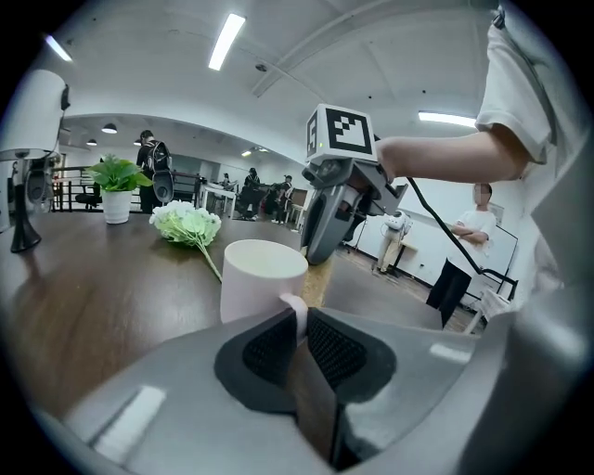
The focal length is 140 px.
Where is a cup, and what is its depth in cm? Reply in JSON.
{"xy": [263, 273], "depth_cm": 9.3}
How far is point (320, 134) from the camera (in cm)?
12.0
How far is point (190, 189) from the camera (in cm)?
296.5
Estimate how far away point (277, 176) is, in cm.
480.2
